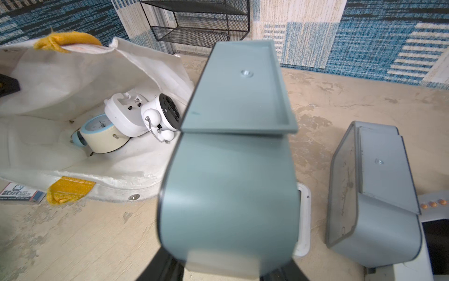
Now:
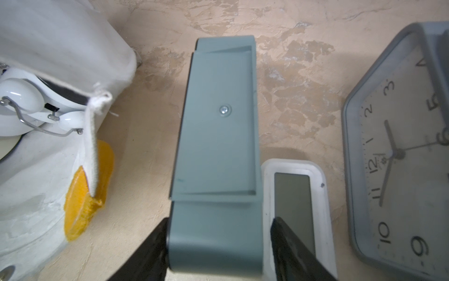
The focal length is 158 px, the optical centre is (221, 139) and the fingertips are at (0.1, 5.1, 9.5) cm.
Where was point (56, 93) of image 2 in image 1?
[166, 118]
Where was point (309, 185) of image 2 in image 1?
[300, 195]
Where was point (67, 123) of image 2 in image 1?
[163, 136]
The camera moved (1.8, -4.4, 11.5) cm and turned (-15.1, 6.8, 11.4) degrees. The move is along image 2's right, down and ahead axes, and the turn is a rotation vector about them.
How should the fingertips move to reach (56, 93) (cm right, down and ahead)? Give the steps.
Match in image 1: (166, 118)
Lens distortion: small
Corrected for the turn = (166, 118) rotated by (15.1, -6.8, -11.4) degrees = (131, 86)
Shift in x = 131 - 56 = 75 px
Pixels from centre = 131 - 221 = -90 px
Depth = (focal length * move right - pixels from centre * move ahead) / shift = (158 * 1.8 - (-90) * 11.5) / 75 = (284.4 - (-1035)) / 75 = 1319.4 / 75 = 17.6 cm
Right of the camera ~ -18.5 cm
Down from the camera ~ -4.8 cm
Offset = (right, down, depth) - fingertips = (-18.5, -4.8, 17.6) - (0.1, 5.1, 9.5) = (-18.6, -9.9, 8.1) cm
Between the fingers? no
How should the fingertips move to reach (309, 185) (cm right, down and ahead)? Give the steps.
Match in image 1: (300, 195)
Lens distortion: small
Corrected for the turn = (300, 195) rotated by (15.1, -6.8, -11.4) degrees = (280, 137)
Shift in y = 137 - 185 = -48 px
Pixels from centre = 137 - 139 = -2 px
Depth = (focal length * move down - pixels from centre * move ahead) / shift = (158 * (-4.4) - (-2) * 11.5) / (-48) = (-695.2 - (-23)) / (-48) = -672.2 / (-48) = 14.0 cm
Right of the camera ~ 7.8 cm
Down from the camera ~ 3.8 cm
Offset = (right, down, depth) - fingertips = (7.8, 3.8, 14.0) - (0.1, 5.1, 9.5) = (7.7, -1.3, 4.5) cm
Between the fingers? no
